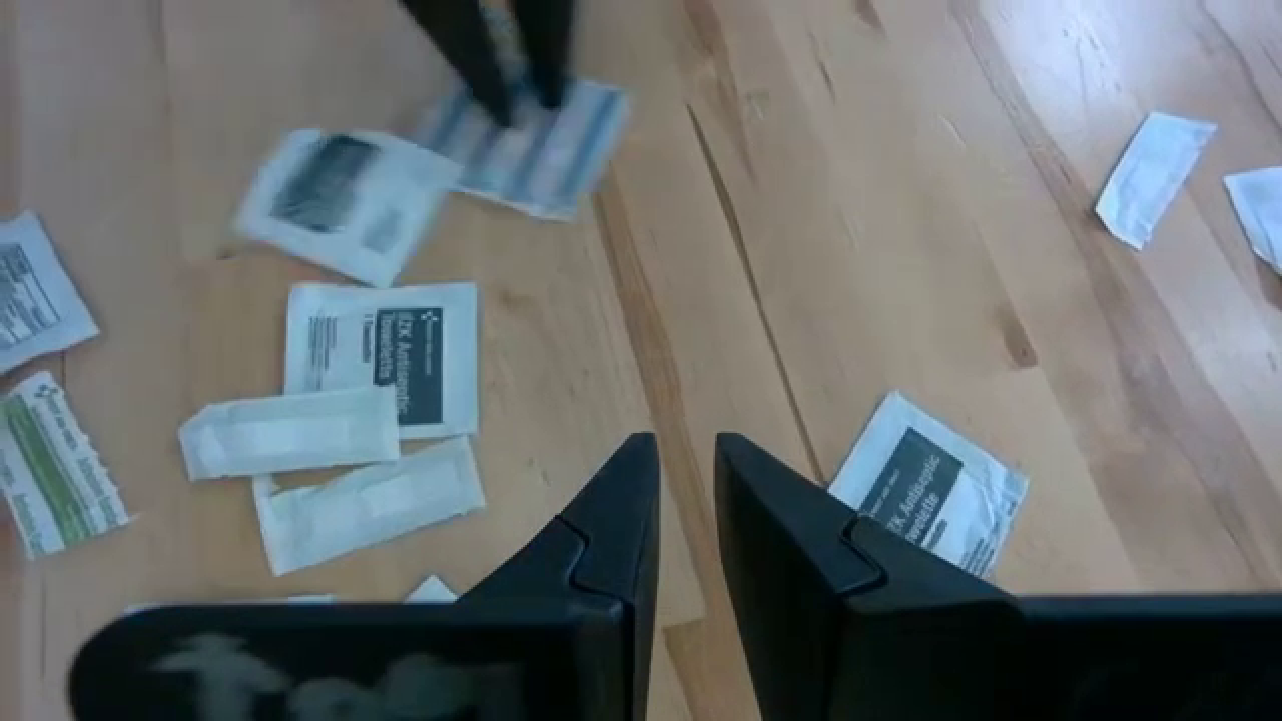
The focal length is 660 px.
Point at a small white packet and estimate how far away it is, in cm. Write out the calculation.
Pixel: (349, 191)
Edges: (266, 164), (425, 228)
Size in pixels = √((425 - 266)² + (228 - 164)²) = 171 px
True size ≈ 5.8 cm
Depth = focal length × true size / size in pixels = 660 × 5.8 / 171 = 22.4 cm
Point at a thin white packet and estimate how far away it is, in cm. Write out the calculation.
Pixel: (389, 339)
Edges: (287, 360), (475, 360)
Size in pixels = 475 - 287 = 188 px
True size ≈ 5.6 cm
Depth = focal length × true size / size in pixels = 660 × 5.6 / 188 = 19.7 cm
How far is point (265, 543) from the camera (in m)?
0.179
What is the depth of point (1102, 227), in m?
0.233
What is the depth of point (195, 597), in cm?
17.4
